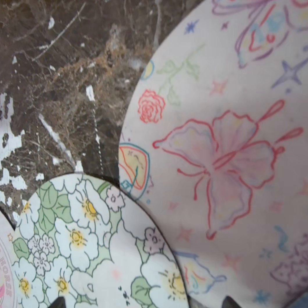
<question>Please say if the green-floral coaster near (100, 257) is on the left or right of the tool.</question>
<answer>left</answer>
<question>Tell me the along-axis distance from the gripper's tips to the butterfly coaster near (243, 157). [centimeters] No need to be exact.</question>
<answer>4 centimeters</answer>
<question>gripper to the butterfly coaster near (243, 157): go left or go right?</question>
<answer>right</answer>
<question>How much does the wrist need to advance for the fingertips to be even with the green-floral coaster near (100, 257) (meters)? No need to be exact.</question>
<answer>0.05 meters</answer>
